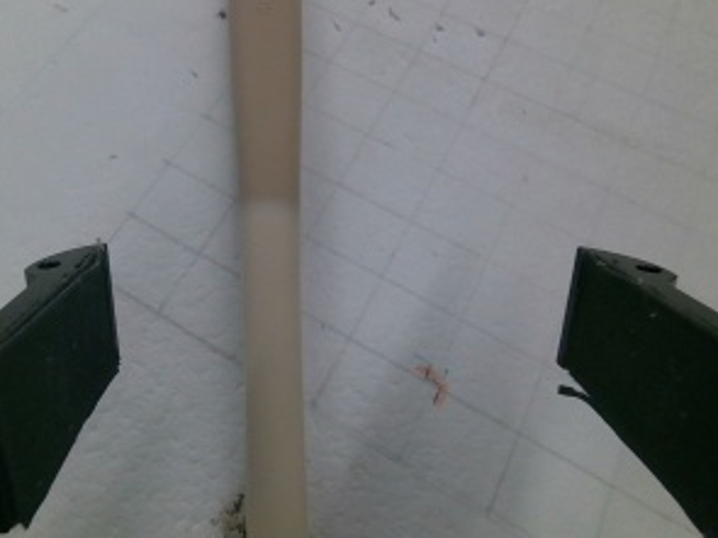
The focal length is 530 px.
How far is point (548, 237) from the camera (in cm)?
15.2
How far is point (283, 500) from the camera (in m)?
0.120
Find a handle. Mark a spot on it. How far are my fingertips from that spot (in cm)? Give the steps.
Where the fingertips would meet: at (330, 280), depth ≈ 11.4 cm
Handle: at (271, 256), depth ≈ 14.5 cm
Ahead = object depth − fingertip depth = 14.5 − 11.4 = 3.1 cm
Right of the fingertips ≈ -1.3 cm
Down from the fingertips ≈ -0.4 cm
Total distance = √(ahead² + right² + down²) = √(3.1² + (-1.3)² + (-0.4)²) = 3.4 cm
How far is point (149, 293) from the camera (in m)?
0.145
